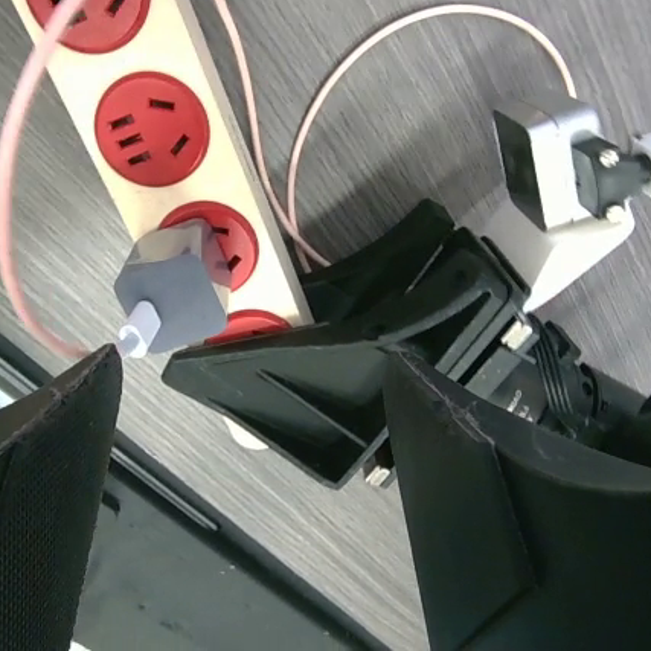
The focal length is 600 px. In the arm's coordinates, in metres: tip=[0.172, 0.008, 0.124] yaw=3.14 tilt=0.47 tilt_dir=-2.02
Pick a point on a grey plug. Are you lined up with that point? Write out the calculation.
Grey plug: at (174, 270)
Spot straight below the gripper: (232, 300)
Error right in the picture ≈ -0.016 m
Error up in the picture ≈ 0.011 m
Picture right, in the arm's axes = (cos(yaw), sin(yaw)) = (cos(3.14), sin(3.14)) = (-1.000, 0.002)
Picture up, in the arm's axes = (-sin(yaw), cos(yaw)) = (-0.002, -1.000)
Move = error right * picture right + error up * picture up = -0.016 * (-1.000, 0.002) + 0.011 * (-0.002, -1.000) = (0.016, -0.011) m
Target = tip + move = (0.172, 0.008) + (0.016, -0.011) = (0.188, -0.003) m
Length of the move = sqrt(0.016^2 + (-0.011)^2) = 0.019 m
Lined up (within 0.02 m)? 0.019 < 0.02, so yes
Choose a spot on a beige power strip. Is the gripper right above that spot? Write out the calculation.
Beige power strip: at (168, 48)
Spot straight below the gripper: (232, 300)
Error right in the picture ≈ -0.012 m
Error up in the picture ≈ 0.069 m
Picture right, in the arm's axes = (cos(yaw), sin(yaw)) = (cos(3.14), sin(3.14)) = (-1.000, 0.002)
Picture up, in the arm's axes = (-sin(yaw), cos(yaw)) = (-0.002, -1.000)
Move = error right * picture right + error up * picture up = -0.012 * (-1.000, 0.002) + 0.069 * (-0.002, -1.000) = (0.012, -0.069) m
Target = tip + move = (0.172, 0.008) + (0.012, -0.069) = (0.184, -0.061) m
Length of the move = sqrt(0.012^2 + (-0.069)^2) = 0.070 m
Lined up (within 0.02 m)? 0.070 >= 0.02, so no
